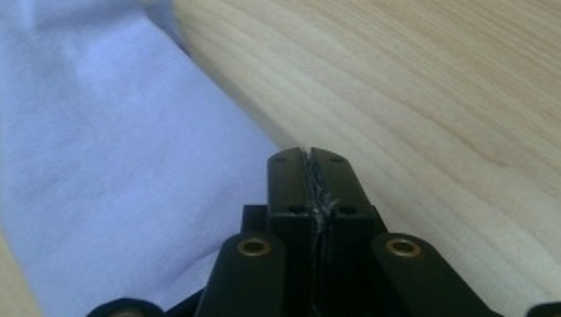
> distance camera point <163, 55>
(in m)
0.138 m
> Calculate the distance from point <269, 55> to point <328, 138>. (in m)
0.048 m
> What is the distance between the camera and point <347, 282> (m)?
0.078 m
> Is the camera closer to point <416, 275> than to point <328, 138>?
yes
